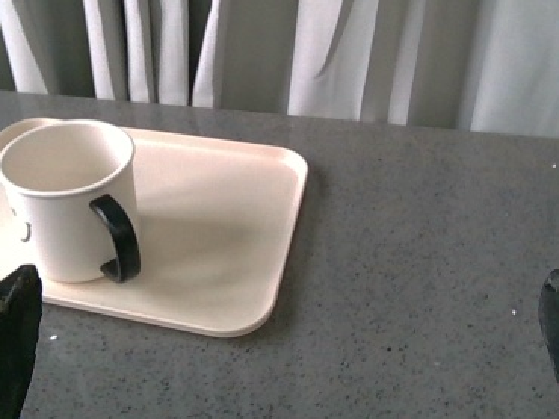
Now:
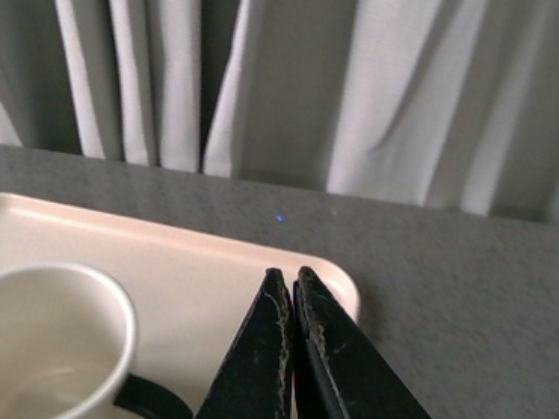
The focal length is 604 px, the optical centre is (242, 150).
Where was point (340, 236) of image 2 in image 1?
[297, 140]
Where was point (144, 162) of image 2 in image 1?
[145, 100]
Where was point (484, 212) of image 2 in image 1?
[404, 122]
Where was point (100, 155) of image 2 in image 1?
[111, 96]
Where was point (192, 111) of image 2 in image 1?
[183, 54]
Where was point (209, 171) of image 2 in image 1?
[196, 104]
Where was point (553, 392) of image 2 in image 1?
[443, 219]
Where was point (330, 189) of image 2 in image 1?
[289, 113]
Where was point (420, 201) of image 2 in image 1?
[357, 117]
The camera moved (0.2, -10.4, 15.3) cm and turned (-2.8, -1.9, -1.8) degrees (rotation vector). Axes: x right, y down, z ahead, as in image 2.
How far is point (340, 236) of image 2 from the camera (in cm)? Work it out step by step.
In image 1: (297, 140)
Lens distortion: small
With the camera's turn undone = (297, 140) rotated by (2.8, 1.9, 1.8) degrees = (318, 112)
Parallax in y = 112 - 236 = -124 px
Pixels from centre = 112 - 150 = -38 px
Depth = (focal length × move down - pixels from centre × move ahead) / parallax = (604 × (-10.4) - (-38) × 15.3) / (-124) = (-6281.6 - (-581.4)) / (-124) = -5700.2 / (-124) = 46.0 cm
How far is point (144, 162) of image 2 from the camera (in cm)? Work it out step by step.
In image 1: (145, 100)
Lens distortion: small
With the camera's turn undone = (145, 100) rotated by (2.8, 1.9, 1.8) degrees = (167, 68)
Parallax in y = 68 - 162 = -94 px
Pixels from centre = 68 - 150 = -82 px
Depth = (focal length × move down - pixels from centre × move ahead) / parallax = (604 × (-10.4) - (-82) × 15.3) / (-94) = (-6281.6 - (-1254.6)) / (-94) = -5027 / (-94) = 53.5 cm
